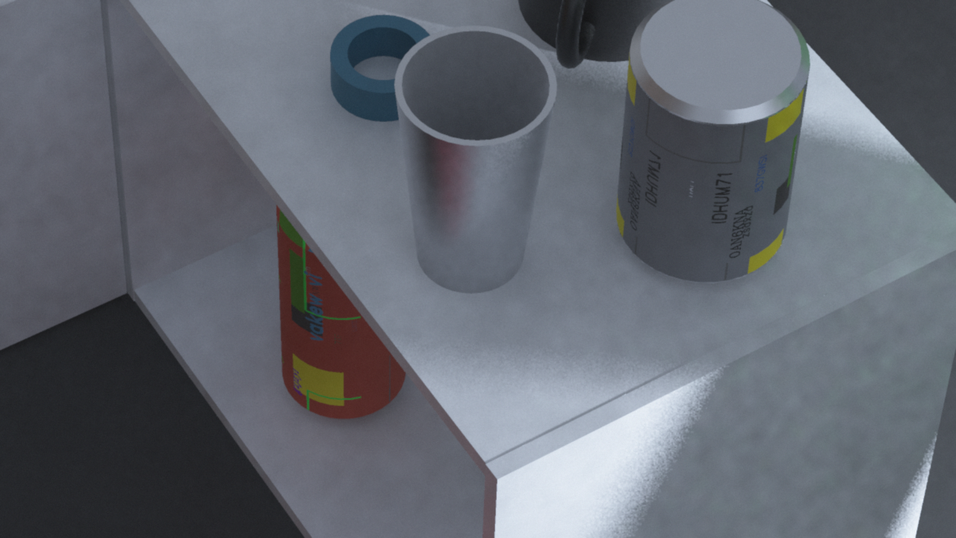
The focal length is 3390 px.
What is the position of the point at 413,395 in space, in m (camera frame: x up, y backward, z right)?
(-0.064, -1.703, -0.032)

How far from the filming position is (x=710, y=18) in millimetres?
1398

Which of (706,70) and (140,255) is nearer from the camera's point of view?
(706,70)

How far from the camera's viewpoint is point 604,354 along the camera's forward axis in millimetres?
1426

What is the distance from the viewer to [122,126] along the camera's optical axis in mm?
1646

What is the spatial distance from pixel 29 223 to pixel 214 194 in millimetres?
106

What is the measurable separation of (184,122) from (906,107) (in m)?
0.417

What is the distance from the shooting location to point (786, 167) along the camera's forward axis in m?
1.411

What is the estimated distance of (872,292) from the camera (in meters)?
1.451

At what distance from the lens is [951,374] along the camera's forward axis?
68.15 inches

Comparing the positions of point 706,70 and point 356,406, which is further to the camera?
point 356,406

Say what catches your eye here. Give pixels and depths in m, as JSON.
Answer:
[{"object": "cup", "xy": [470, 178], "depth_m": 1.375}]

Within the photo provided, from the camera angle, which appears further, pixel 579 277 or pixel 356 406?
pixel 356 406

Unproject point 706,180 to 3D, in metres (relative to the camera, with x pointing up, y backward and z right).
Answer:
(0.036, -1.394, 0.094)

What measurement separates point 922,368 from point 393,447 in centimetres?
29.2

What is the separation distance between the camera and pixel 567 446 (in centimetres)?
139.6

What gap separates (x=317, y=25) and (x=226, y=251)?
247mm

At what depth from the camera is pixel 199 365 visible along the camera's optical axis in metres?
1.712
